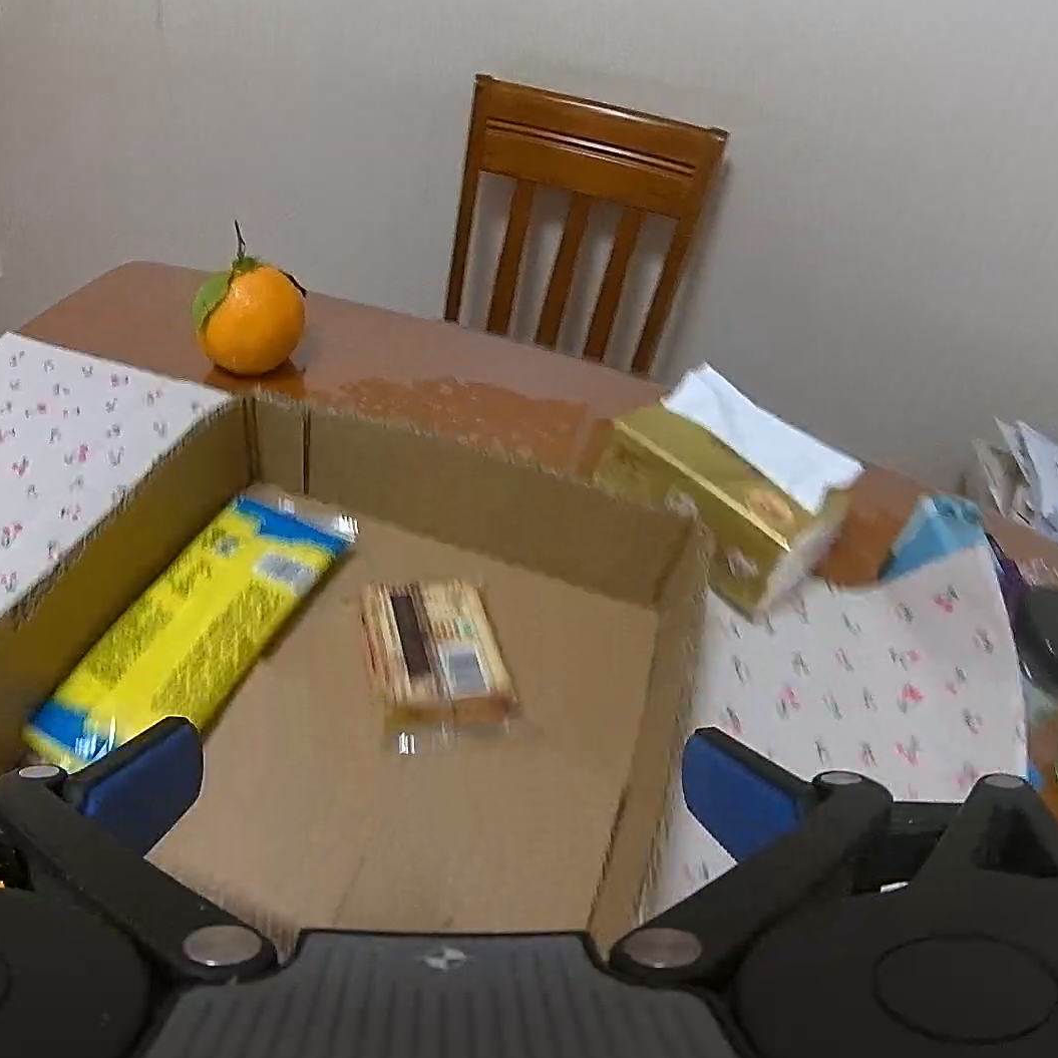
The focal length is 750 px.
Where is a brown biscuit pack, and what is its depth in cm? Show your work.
Position in the image: (435, 655)
Edges: (369, 657), (499, 648)
Size in pixels = √((499 − 369)² + (657 − 648)²) = 130 px
Physical size ≈ 5.7 cm
Depth = focal length × physical size ÷ size in pixels = 750 × 5.7 ÷ 130 = 32.9 cm
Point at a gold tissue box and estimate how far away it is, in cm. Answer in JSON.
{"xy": [731, 509], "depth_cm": 38.2}
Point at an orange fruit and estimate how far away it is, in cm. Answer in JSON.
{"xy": [251, 330], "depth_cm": 48.8}
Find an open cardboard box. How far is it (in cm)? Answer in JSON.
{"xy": [660, 571], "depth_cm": 37.3}
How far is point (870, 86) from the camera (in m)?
0.80
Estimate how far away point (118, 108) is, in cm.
121.8
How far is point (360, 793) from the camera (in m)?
0.29
